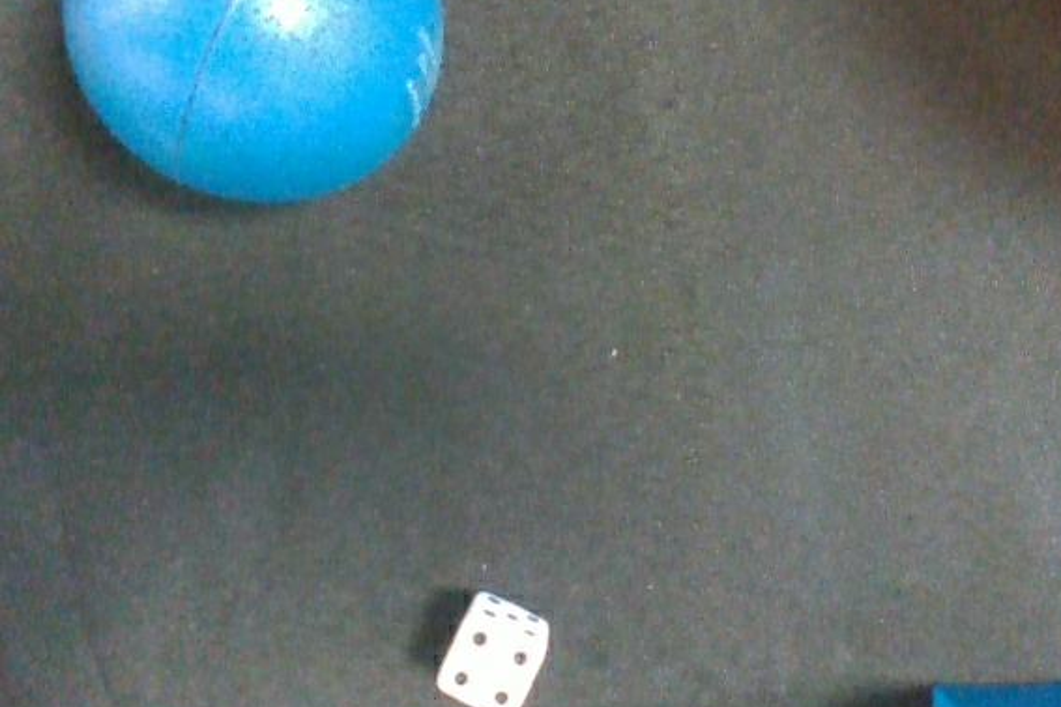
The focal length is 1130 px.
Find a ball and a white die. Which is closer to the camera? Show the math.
Ball: at (251, 14), depth ~ 17.3 cm
White die: at (498, 653), depth ~ 21.7 cm
Compare the depths: 17.3 < 21.7
Closer to the camera: ball
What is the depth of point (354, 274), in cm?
23.2
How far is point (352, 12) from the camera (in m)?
0.179
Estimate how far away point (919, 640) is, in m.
0.231
